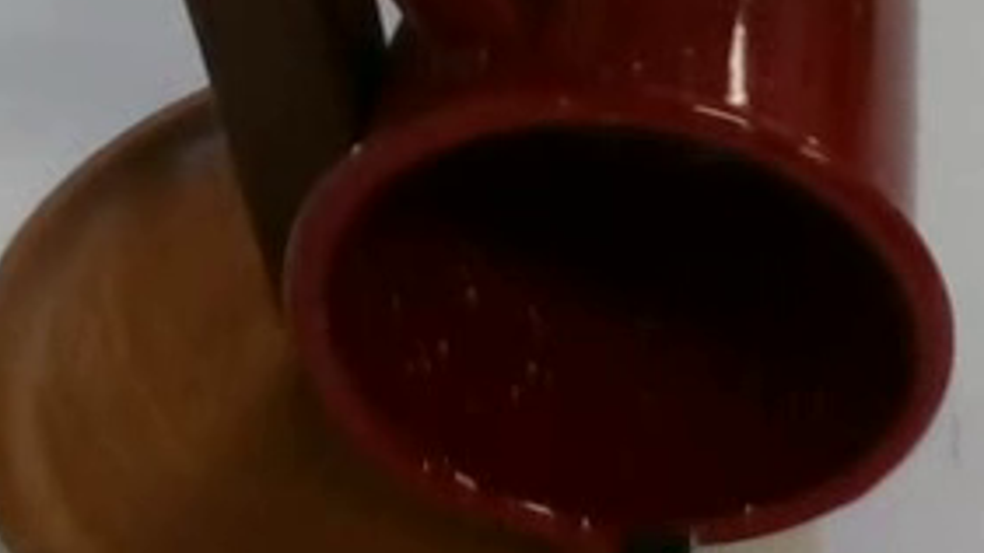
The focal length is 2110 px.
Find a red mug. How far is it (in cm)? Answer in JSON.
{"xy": [614, 288], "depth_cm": 37.9}
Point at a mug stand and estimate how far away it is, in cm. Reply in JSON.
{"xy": [162, 470], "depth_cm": 38.5}
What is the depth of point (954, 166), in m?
0.45
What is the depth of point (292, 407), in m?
0.39
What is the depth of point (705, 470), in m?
0.35
